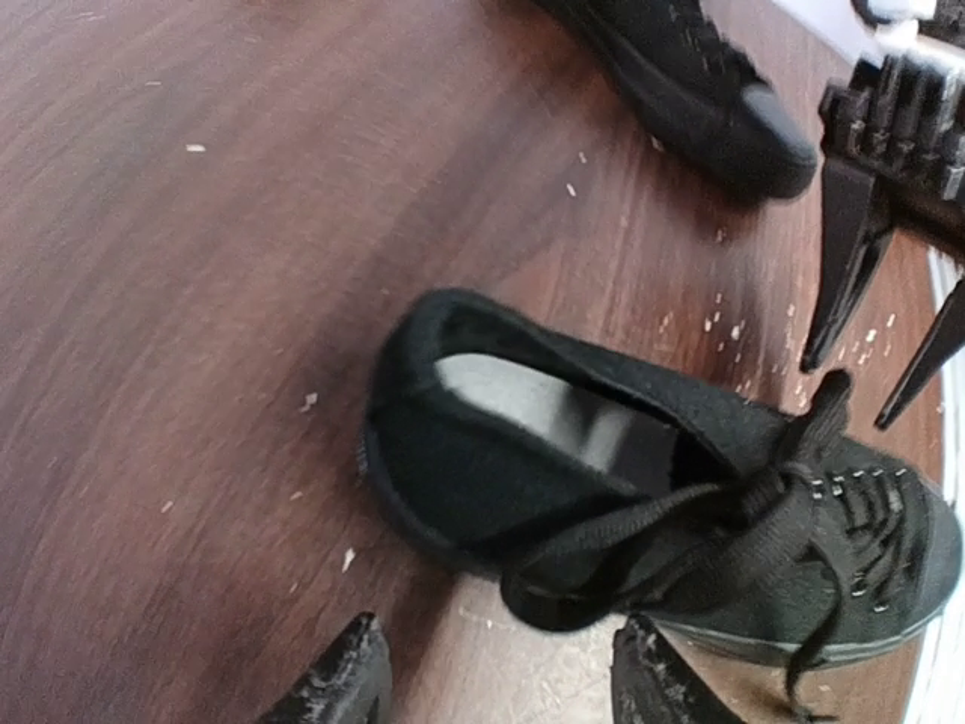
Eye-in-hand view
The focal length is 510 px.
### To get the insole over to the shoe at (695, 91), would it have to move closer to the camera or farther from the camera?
Farther

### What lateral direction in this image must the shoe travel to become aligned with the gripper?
Left

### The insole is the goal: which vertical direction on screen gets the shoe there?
Down

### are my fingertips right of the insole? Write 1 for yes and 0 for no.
0

